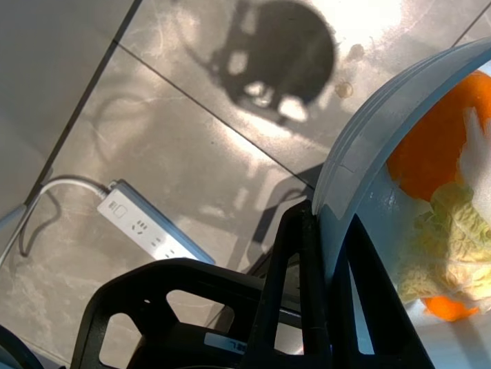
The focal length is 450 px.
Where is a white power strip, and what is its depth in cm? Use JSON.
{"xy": [125, 208], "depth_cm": 70.3}
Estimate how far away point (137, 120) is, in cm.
67.1
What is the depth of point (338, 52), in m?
0.621
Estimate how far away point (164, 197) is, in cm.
72.4
